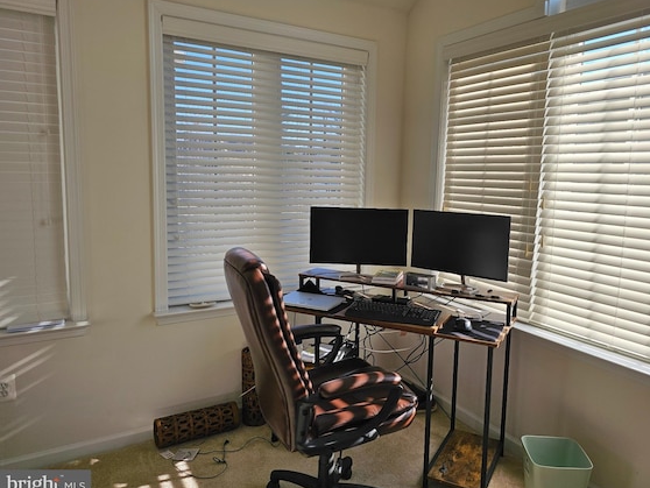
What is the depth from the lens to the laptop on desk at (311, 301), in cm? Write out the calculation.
Edges: (283, 295), (346, 302)
Real size across the line of sight ≈ 33.9 cm
Apparent size = √((346 - 283)² + (302 - 295)²) = 63 px
Focal length ≈ 440 px
Distance from the camera = focal length · real size / apparent size = 440 · 33.9 / 63 = 236.8 cm
